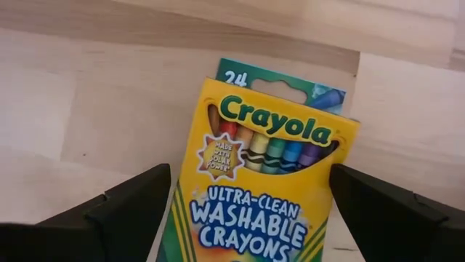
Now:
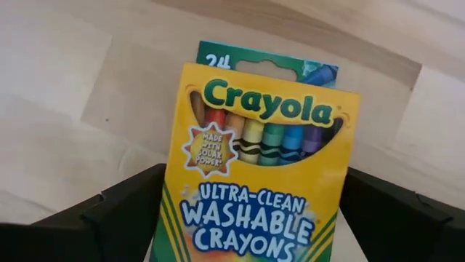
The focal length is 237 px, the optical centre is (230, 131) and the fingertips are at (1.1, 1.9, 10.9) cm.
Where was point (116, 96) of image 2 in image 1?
[92, 133]
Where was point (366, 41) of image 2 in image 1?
[306, 40]
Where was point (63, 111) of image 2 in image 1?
[39, 152]
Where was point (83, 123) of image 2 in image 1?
[63, 160]
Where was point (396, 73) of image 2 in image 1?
[337, 64]
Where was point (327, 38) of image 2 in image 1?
[270, 44]
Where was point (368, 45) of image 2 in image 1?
[307, 44]
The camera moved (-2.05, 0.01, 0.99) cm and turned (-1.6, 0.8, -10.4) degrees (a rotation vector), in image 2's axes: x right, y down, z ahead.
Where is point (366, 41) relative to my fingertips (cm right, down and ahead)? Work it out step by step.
Match in image 1: (306, 40)
Lens distortion: small
Corrected for the turn = (306, 40) rotated by (1.6, -0.8, 10.4) degrees = (319, 48)
Disparity in x = 319 - 366 = -47 px
Pixels from centre = 319 - 230 = 89 px
Depth = (focal length * move right - pixels from centre * move ahead) / disparity = (237 * (-2.05) - 89 * 0.99) / (-47) = (-485.85 - 88.11) / (-47) = -573.96 / (-47) = 12.2 cm
Right of the camera = (x - centre x) * depth / focal length = (366 - 230) * 12.2 / 237 = 7.0 cm
Down from the camera = (y - centre y) * depth / focal length = (41 - 131) * 12.2 / 237 = -4.6 cm
Offset = (right, down, depth) - fingertips = (7.0, -4.6, 12.2) - (1.1, 1.9, 10.9) = (5.9, -6.5, 1.3) cm
Would closing now pinch that exact spot? no
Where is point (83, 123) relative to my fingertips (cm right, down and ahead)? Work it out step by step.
Match in image 1: (63, 160)
Lens distortion: small
Corrected for the turn = (63, 160) rotated by (1.6, -0.8, 10.4) degrees = (56, 122)
Disparity in x = 56 - 83 = -27 px
Pixels from centre = 56 - 230 = -174 px
Depth = (focal length * move right - pixels from centre * move ahead) / disparity = (237 * (-2.05) - (-174) * 0.99) / (-27) = (-485.85 - (-172.26)) / (-27) = -313.59 / (-27) = 11.6 cm
Right of the camera = (x - centre x) * depth / focal length = (83 - 230) * 11.6 / 237 = -7.2 cm
Down from the camera = (y - centre y) * depth / focal length = (123 - 131) * 11.6 / 237 = -0.4 cm
Offset = (right, down, depth) - fingertips = (-7.2, -0.4, 11.6) - (1.1, 1.9, 10.9) = (-8.3, -2.3, 0.7) cm
Would closing now pinch that exact spot? no
